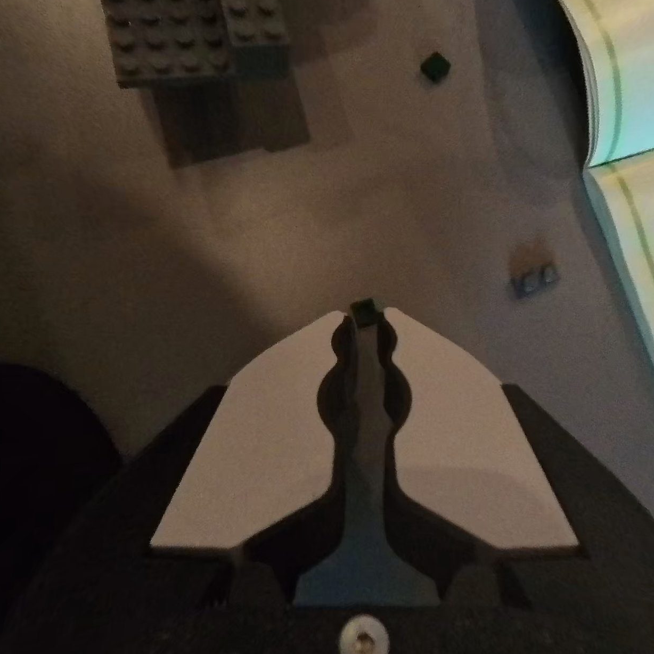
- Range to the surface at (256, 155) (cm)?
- 15.8 centimeters
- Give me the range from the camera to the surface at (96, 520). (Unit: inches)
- 2.7 inches
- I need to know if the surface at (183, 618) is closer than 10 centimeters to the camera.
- yes
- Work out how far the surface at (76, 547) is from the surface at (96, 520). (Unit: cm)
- 0.5 centimeters
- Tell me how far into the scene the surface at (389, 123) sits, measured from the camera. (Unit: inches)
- 6.2 inches
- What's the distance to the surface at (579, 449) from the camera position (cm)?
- 7.4 centimeters
